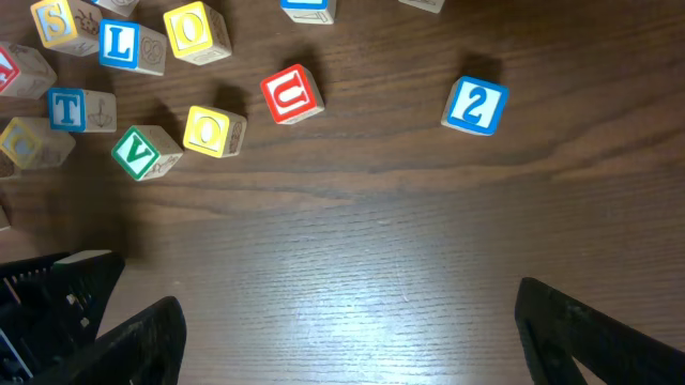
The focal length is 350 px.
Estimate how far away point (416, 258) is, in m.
0.261
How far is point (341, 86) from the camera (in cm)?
24.9
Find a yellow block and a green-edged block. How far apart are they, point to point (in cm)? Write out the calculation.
Yellow block: at (186, 20), depth ≈ 22.7 cm
Green-edged block: at (134, 153), depth ≈ 24.9 cm
Difference in the image plane ≈ 9.7 cm
Depth difference = 24.9 - 22.7 = 2.2 cm
Distance = √(difference in the image plane² + depth difference²) = √(9.7² + 2.2²) = 9.9 cm
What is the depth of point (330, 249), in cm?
27.1
